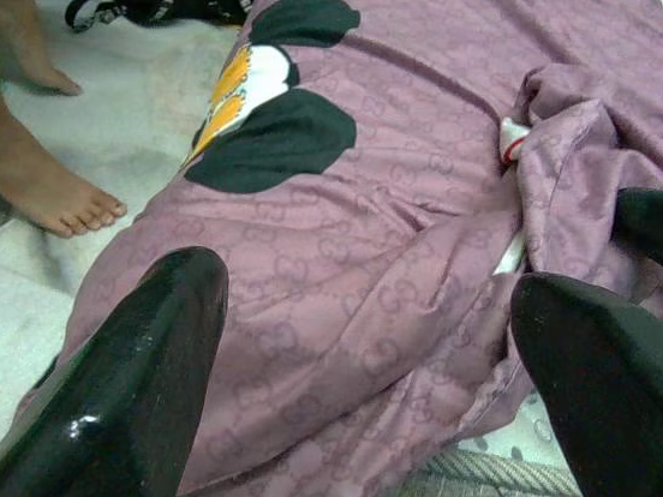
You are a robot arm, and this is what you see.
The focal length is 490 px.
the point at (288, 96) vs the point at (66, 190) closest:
The point at (288, 96)
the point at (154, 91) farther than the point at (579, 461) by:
857 mm
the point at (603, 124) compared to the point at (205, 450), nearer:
The point at (205, 450)
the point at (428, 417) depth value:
175 mm
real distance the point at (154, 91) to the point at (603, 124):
876 mm
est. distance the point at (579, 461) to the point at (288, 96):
273 mm
